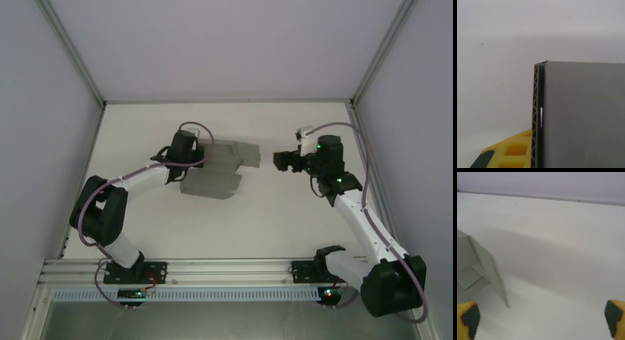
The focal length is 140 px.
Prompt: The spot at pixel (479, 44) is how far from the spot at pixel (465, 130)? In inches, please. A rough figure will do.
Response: 5

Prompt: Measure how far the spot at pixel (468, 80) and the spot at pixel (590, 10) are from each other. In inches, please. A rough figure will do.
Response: 10

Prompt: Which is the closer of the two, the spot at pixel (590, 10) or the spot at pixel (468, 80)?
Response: spot at pixel (468, 80)

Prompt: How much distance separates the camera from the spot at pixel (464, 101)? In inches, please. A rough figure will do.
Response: 7

